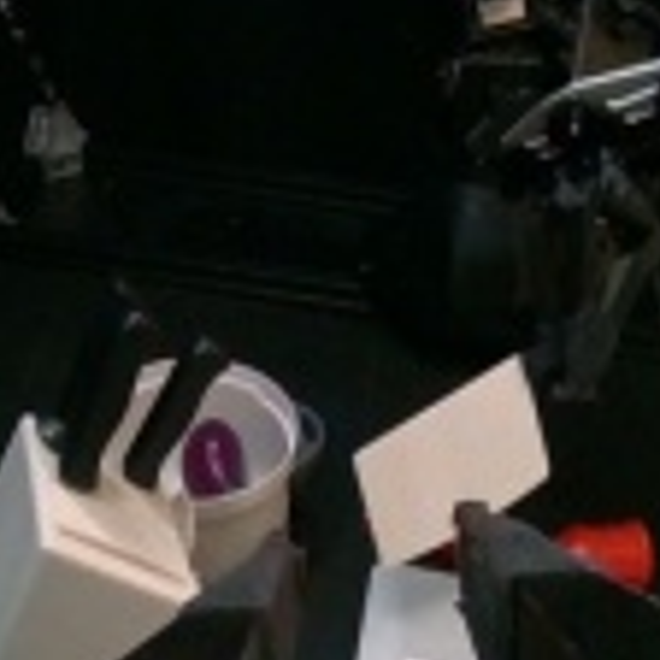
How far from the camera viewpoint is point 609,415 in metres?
0.69

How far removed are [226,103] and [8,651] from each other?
0.70 meters

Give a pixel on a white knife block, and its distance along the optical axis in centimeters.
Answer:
[79, 545], 32.3 centimeters

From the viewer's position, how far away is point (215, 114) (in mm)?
974

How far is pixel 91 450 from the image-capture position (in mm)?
349

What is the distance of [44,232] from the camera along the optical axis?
83.4cm

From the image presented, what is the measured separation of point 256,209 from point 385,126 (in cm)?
14.6

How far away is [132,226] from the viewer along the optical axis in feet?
2.90

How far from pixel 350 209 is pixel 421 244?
0.15m

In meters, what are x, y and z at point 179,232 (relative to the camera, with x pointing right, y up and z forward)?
(-0.140, 0.067, 0.881)

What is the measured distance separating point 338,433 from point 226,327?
143 millimetres

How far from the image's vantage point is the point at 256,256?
33.80 inches

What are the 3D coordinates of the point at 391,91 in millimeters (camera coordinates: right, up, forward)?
(63, 178, 939)

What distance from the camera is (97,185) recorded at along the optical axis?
3.112 feet

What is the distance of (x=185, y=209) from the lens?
36.32 inches
